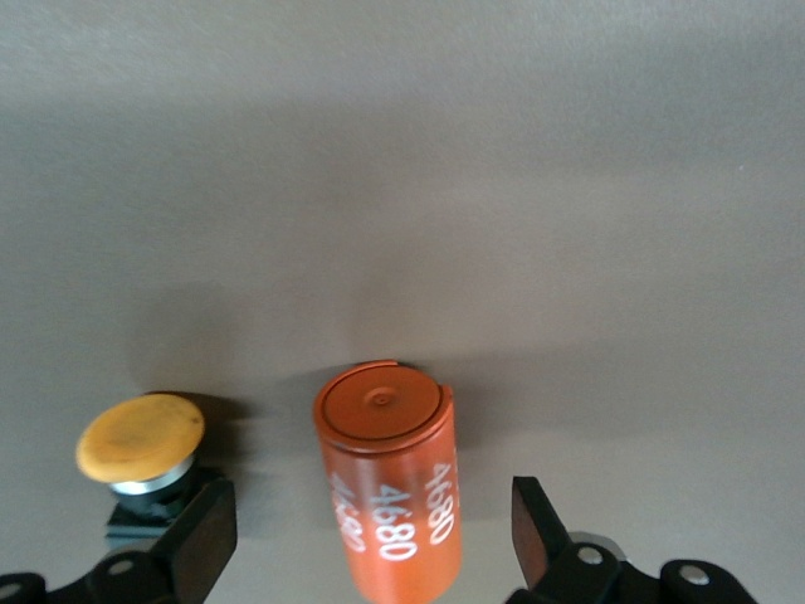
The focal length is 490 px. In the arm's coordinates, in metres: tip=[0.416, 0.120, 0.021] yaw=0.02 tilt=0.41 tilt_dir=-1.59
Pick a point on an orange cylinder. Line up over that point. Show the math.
Orange cylinder: at (389, 491)
Where the gripper would land: (375, 491)
Offset right in the picture ≈ 0.005 m
Offset up in the picture ≈ 0.011 m
Picture right, in the arm's axes = (cos(yaw), sin(yaw)) = (cos(0.02), sin(0.02)) = (1.000, 0.020)
Picture up, in the arm's axes = (-sin(yaw), cos(yaw)) = (-0.020, 1.000)
Move = offset right · picture right + offset up · picture up = 0.005 · (1.000, 0.020) + 0.011 · (-0.020, 1.000) = (0.005, 0.011) m
Target = tip + move = (0.416, 0.120) + (0.005, 0.011) = (0.421, 0.131) m
Length of the move = √(0.005² + 0.011²) = 0.012 m
Already lined up (within 0.02 m)? 0.012 < 0.02, so yes
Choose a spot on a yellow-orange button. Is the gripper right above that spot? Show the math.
Yellow-orange button: at (138, 442)
Where the gripper would land: (375, 491)
Offset right in the picture ≈ -0.081 m
Offset up in the picture ≈ 0.016 m
Picture right, in the arm's axes = (cos(yaw), sin(yaw)) = (cos(0.02), sin(0.02)) = (1.000, 0.020)
Picture up, in the arm's axes = (-sin(yaw), cos(yaw)) = (-0.020, 1.000)
Move = offset right · picture right + offset up · picture up = -0.081 · (1.000, 0.020) + 0.016 · (-0.020, 1.000) = (-0.081, 0.014) m
Target = tip + move = (0.416, 0.120) + (-0.081, 0.014) = (0.335, 0.134) m
Length of the move = √((-0.081)² + 0.014²) = 0.082 m
Lined up (within 0.02 m)? 0.082 ≥ 0.02, so no
